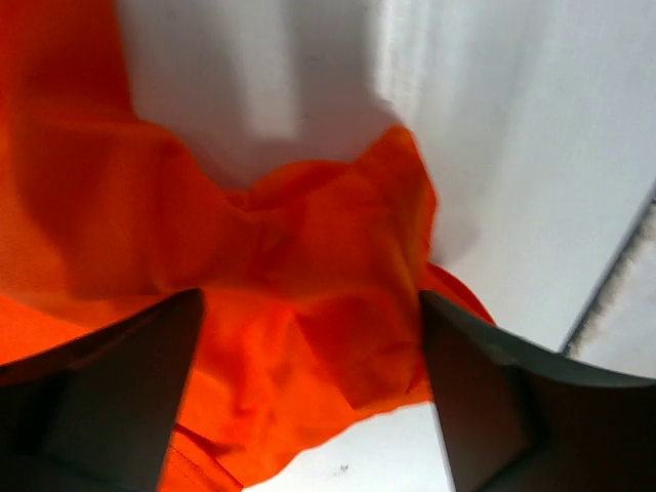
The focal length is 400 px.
(1) the camera and the point at (401, 79) more than 0.2 metres apart?
Solution: No.
(2) At what distance from the camera does the point at (362, 209) appear? Roughly is fine.
Solution: That's 0.13 metres.
(3) Between the point at (540, 111) and the point at (305, 360), what's closest to the camera?
Solution: The point at (540, 111), by the look of it.
(4) Compute the depth of the point at (361, 210) in camera coordinates. Roughly is fine.
Solution: Approximately 0.13 metres.
(5) What's the 3D distance the point at (411, 334) to the point at (540, 111)? Roughly is fine.
Solution: Roughly 0.09 metres.
(6) I need to know if the point at (411, 334) is closer than 0.07 metres to the camera.
Solution: No.
(7) How far is it from the point at (361, 210) over to the point at (305, 360)? Roughly is fine.
Solution: It comes to 0.08 metres.
